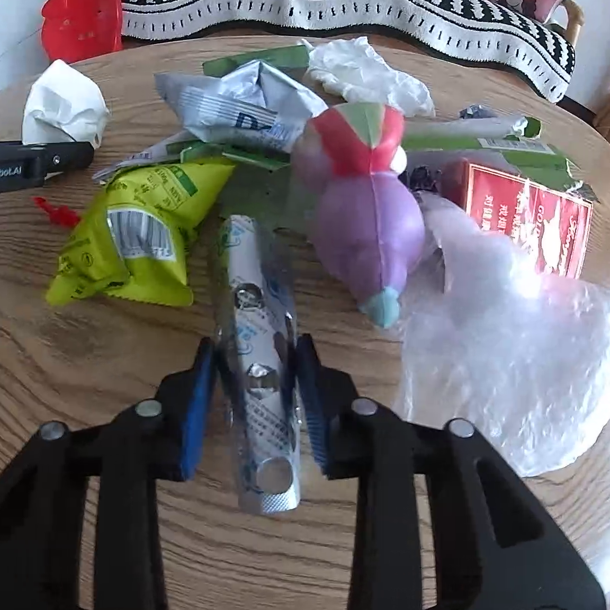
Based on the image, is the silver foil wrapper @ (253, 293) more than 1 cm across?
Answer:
yes
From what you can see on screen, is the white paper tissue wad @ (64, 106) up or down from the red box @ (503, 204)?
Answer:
up
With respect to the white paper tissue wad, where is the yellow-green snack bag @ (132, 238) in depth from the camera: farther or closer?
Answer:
closer
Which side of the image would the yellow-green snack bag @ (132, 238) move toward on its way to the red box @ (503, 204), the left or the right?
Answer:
right
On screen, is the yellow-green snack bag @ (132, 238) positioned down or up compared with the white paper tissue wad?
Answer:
down
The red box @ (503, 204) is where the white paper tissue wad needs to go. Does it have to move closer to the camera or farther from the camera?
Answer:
closer
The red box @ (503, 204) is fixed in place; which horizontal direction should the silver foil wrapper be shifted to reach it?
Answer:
right
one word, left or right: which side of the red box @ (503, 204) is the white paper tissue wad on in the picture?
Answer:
left
